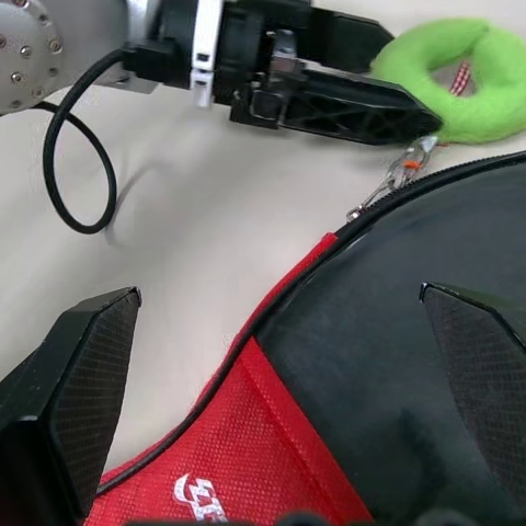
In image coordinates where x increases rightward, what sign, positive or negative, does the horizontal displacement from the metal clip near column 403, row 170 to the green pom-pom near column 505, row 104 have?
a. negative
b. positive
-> b.
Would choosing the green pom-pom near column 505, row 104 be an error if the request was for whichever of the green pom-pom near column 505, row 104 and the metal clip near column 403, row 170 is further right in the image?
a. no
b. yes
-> a.
